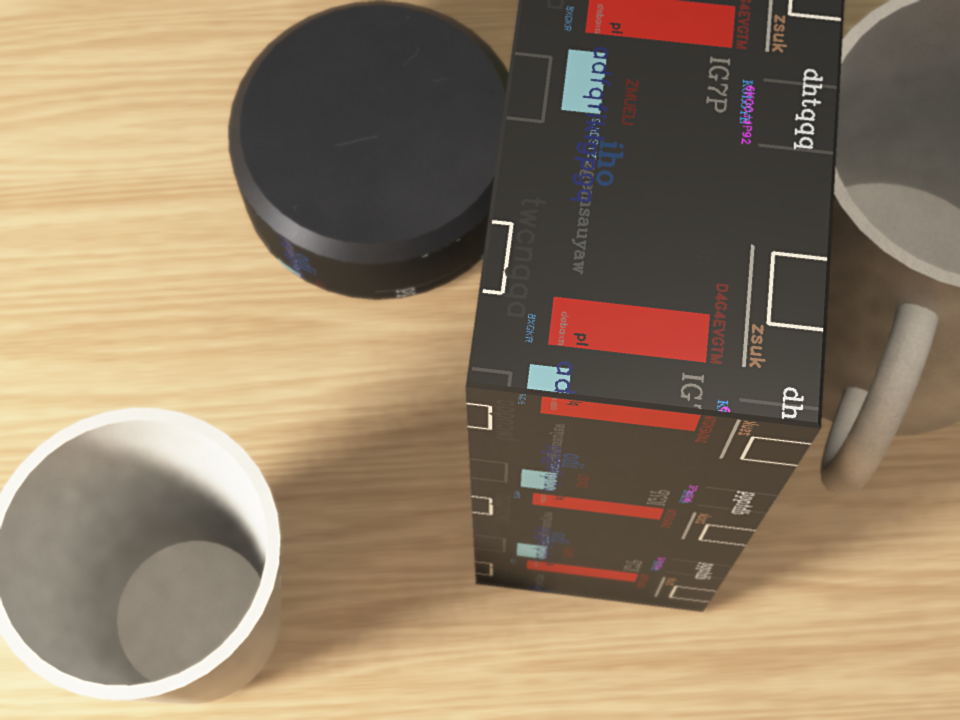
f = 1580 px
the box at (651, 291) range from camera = 0.287 meters
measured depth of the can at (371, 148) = 0.447 meters
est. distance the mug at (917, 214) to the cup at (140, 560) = 0.248 meters
